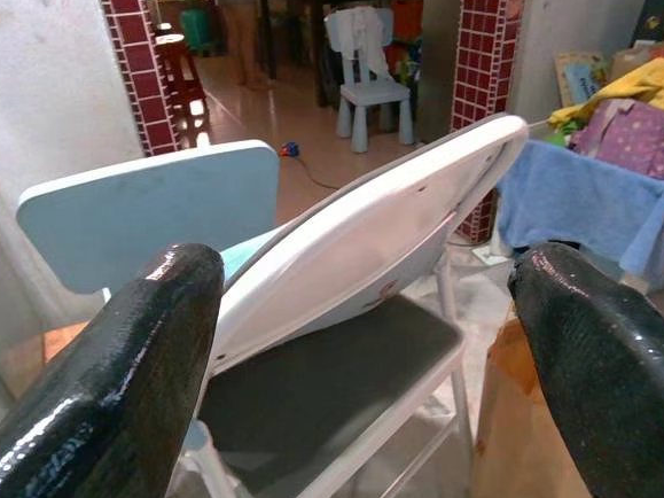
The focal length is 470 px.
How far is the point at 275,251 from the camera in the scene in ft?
0.939

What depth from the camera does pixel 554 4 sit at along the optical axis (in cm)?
121.2

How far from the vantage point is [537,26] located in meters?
1.223

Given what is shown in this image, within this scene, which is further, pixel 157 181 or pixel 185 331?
pixel 157 181

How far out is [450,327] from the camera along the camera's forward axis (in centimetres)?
69.1

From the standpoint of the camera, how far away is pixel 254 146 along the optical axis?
70.5 cm

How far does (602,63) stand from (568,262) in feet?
5.138

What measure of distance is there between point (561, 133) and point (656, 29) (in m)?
0.372

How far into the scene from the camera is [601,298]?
7.4 cm

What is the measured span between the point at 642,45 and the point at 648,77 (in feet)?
0.869

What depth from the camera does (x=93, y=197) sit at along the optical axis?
632 mm

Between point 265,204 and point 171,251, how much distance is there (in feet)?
2.177

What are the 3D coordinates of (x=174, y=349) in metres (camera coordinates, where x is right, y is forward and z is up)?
(-0.023, 0.068, -0.015)

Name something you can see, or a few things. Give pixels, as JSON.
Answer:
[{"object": "person", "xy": [237, 20]}]

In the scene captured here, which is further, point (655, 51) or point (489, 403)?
point (655, 51)

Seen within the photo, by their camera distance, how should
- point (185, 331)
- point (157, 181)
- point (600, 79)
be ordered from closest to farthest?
point (185, 331), point (157, 181), point (600, 79)

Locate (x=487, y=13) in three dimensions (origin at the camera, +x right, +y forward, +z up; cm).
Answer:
(40.5, 118.9, 61.2)

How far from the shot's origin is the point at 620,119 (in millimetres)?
1050
